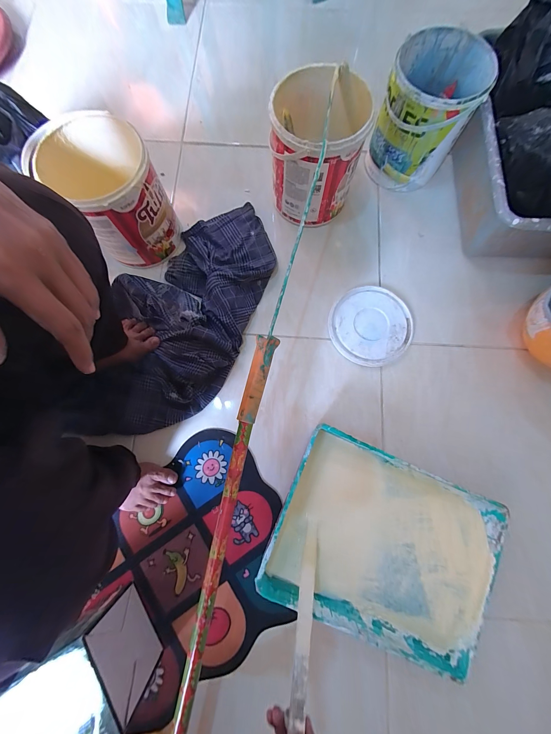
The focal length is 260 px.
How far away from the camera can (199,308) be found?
0.54 metres

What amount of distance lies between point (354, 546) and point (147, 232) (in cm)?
70.2

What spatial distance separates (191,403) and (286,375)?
0.20 meters

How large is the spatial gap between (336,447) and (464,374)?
0.32 m

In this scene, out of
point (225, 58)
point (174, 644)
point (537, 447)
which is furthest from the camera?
point (225, 58)

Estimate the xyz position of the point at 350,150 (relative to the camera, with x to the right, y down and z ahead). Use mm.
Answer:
(130, -375, 446)

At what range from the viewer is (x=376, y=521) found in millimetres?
464

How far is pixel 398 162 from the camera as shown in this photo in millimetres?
569

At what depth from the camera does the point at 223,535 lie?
35.4cm

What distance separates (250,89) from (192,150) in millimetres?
495

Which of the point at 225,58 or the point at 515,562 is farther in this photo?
the point at 225,58

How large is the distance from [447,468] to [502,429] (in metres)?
0.15

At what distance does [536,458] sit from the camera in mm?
515

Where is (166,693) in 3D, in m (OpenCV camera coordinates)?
(-0.185, 0.552, 0.435)

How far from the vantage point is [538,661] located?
1.464 ft

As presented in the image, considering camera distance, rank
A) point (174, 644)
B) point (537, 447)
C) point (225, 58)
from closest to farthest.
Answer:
point (174, 644)
point (537, 447)
point (225, 58)

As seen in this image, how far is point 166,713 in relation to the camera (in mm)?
431

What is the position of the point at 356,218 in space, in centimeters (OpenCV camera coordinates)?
(19.5, -35.7, 62.0)

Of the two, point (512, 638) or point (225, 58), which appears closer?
point (512, 638)

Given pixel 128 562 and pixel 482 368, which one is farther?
pixel 482 368

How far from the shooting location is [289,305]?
569mm

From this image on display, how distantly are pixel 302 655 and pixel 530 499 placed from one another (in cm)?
50.2

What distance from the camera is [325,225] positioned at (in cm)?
60.8
